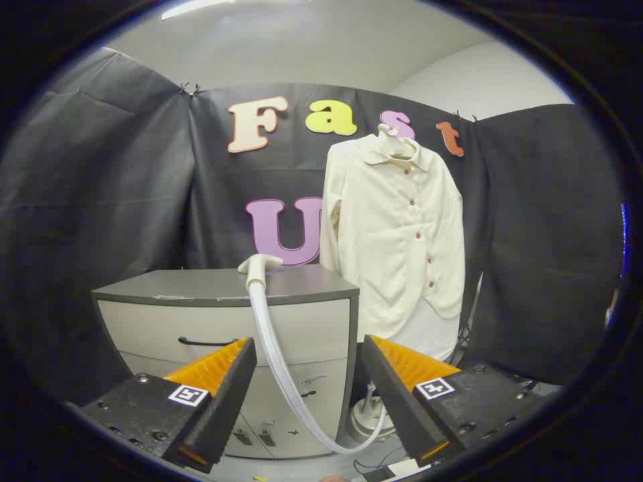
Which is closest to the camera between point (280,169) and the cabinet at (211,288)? I'd say the cabinet at (211,288).
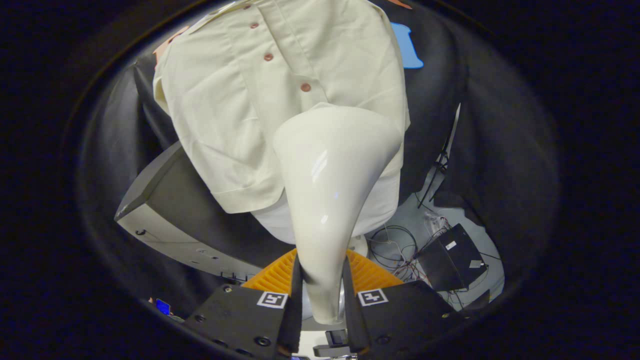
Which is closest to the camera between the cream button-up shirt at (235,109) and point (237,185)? I'd say the cream button-up shirt at (235,109).
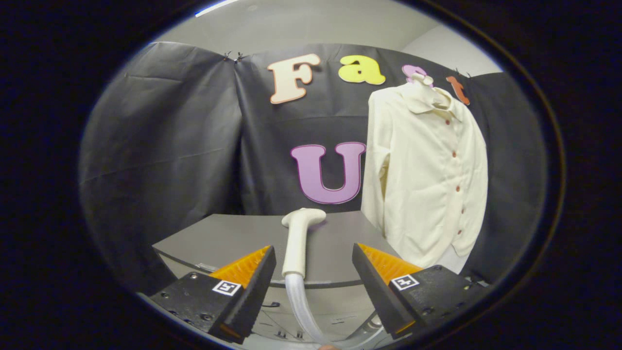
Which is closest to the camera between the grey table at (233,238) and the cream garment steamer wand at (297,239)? I'd say the cream garment steamer wand.
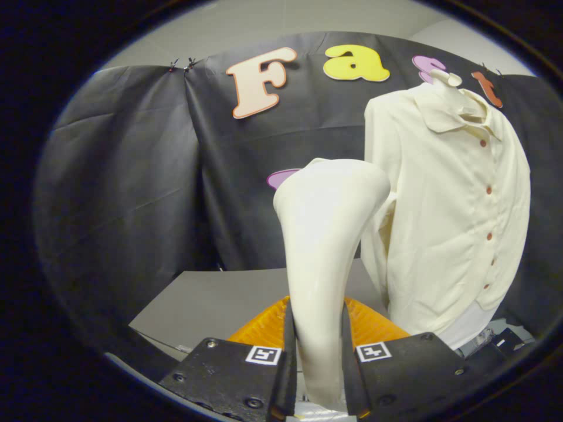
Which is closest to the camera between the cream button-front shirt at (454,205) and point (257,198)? I'd say the cream button-front shirt at (454,205).
